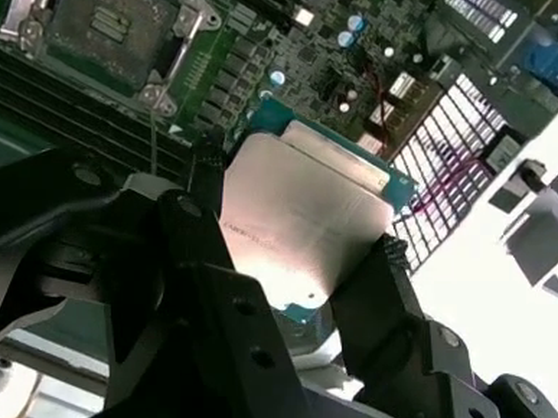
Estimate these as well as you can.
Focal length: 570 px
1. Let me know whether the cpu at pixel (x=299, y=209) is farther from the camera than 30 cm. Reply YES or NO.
NO.
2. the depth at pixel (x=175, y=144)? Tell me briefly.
Pixel (x=175, y=144) sits 0.345 m from the camera.
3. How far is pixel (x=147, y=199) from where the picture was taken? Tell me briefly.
In this image, the depth of pixel (x=147, y=199) is roughly 0.116 m.
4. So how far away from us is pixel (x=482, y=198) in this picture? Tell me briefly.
Seen from the camera, pixel (x=482, y=198) lies at a depth of 0.196 m.
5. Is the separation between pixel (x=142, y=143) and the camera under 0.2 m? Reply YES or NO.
NO.
